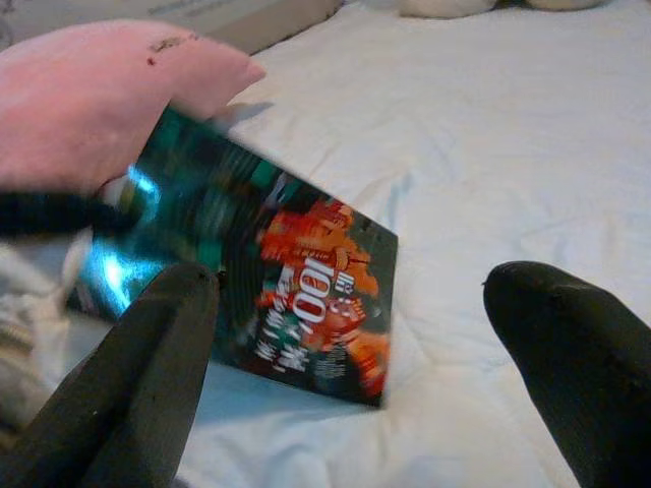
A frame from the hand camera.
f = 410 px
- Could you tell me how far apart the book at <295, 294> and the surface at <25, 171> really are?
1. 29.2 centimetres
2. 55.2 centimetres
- 1.
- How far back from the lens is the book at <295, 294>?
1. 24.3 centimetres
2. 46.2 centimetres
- 1.
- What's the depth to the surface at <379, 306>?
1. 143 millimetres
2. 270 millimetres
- 2.
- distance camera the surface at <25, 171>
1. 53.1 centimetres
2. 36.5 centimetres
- 2.
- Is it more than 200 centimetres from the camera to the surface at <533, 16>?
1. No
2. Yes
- 1.
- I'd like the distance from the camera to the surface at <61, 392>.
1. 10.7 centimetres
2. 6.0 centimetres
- 2.
